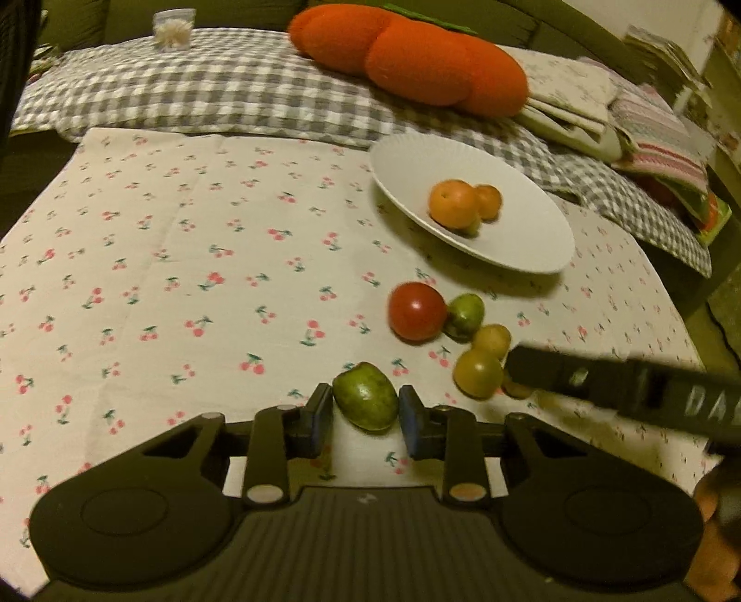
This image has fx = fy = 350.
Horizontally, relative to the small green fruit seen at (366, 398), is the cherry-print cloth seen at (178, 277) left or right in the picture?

left

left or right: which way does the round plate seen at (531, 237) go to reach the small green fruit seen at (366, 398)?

left

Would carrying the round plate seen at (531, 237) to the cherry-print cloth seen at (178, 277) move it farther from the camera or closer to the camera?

closer

